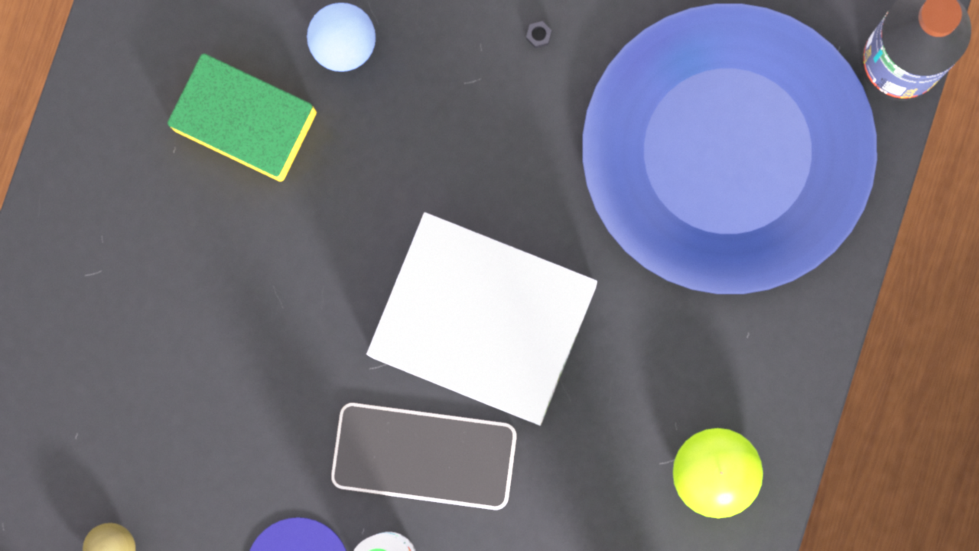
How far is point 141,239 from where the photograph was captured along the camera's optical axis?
172.6 cm

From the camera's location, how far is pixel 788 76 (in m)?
1.71

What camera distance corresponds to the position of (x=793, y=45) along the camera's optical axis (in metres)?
1.71

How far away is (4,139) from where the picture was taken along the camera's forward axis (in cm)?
254.3

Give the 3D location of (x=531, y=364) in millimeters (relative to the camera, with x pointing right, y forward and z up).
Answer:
(34, 1639, -72)

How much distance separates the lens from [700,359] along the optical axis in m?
1.70

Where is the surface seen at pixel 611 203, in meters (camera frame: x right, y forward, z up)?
(0.101, 1.699, 0.059)

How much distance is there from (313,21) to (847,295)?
50.0 centimetres

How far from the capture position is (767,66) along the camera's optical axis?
1715mm

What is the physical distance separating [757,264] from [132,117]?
1.778 feet

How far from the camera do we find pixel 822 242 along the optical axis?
5.542 feet

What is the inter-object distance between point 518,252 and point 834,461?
94.4 centimetres

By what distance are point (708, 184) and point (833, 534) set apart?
87.8 cm

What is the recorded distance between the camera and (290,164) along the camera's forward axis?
1.72 metres
